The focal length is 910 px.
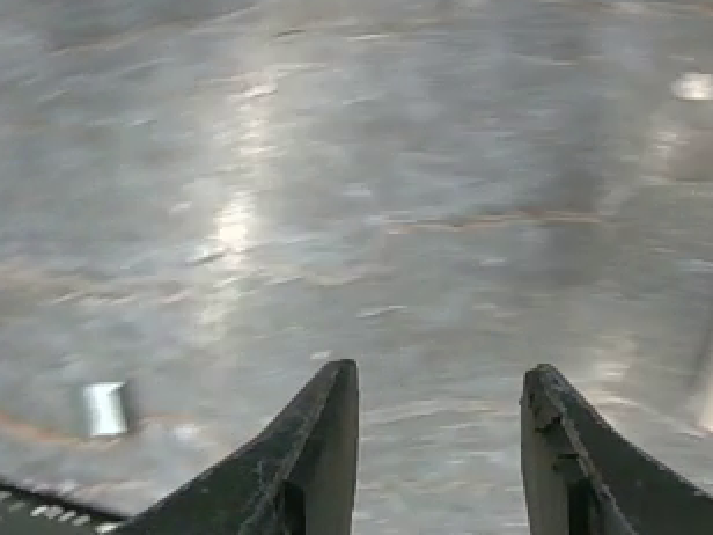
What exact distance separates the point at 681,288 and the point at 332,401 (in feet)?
0.374

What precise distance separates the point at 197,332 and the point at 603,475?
15.6 centimetres

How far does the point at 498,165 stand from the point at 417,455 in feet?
0.256

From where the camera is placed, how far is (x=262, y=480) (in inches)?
3.81

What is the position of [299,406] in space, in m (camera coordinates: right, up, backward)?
(-0.008, -0.019, -0.125)

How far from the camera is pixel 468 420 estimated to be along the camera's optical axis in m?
0.227

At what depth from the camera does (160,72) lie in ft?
0.715

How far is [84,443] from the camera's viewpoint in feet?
0.828

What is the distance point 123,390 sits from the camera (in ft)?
0.803

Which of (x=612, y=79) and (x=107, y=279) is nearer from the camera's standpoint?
(x=612, y=79)

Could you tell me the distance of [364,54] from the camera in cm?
20.6

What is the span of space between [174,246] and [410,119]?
67mm

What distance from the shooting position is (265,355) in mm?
233

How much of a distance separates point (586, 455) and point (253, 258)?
5.44 inches

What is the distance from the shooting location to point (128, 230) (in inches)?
9.10

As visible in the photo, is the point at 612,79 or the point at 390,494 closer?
the point at 612,79

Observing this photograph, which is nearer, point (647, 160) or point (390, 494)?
point (647, 160)

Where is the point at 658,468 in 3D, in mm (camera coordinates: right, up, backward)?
(33, -22, -96)

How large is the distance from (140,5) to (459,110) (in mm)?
77

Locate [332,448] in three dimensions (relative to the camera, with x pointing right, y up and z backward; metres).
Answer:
(-0.003, -0.023, -0.115)

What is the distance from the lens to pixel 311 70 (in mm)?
210
